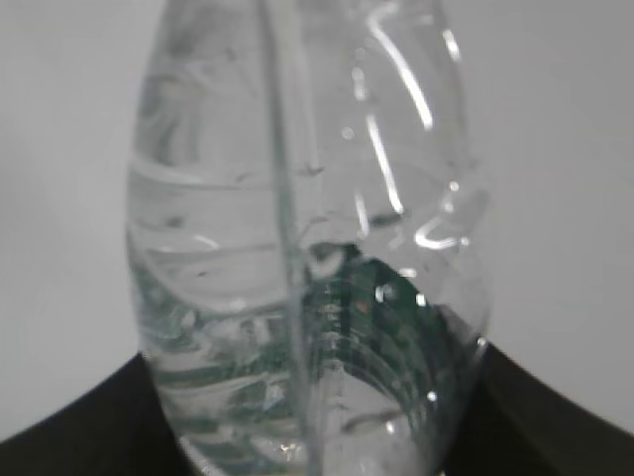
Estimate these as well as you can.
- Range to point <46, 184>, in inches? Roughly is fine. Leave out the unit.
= 14
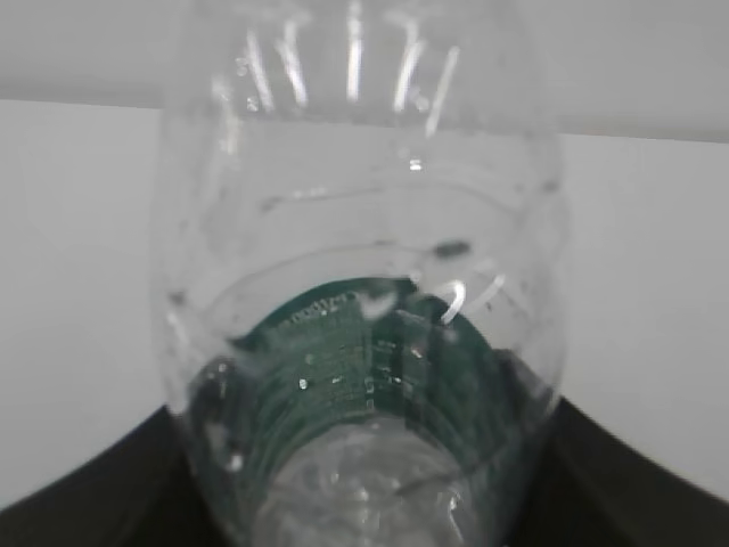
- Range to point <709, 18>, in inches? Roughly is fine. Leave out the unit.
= 11
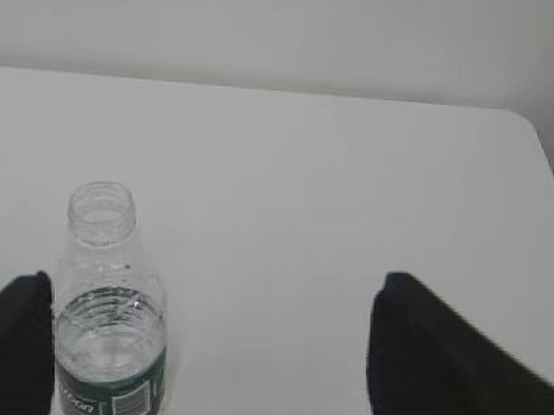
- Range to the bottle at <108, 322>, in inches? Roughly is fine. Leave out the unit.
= 13
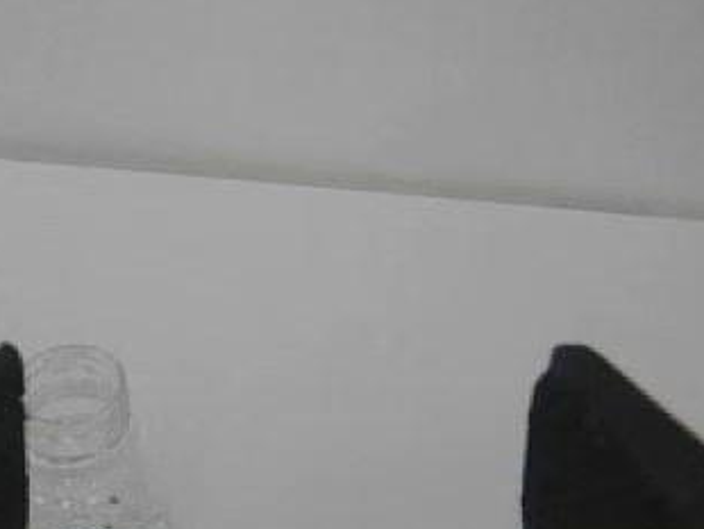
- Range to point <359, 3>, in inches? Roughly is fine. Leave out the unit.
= 23
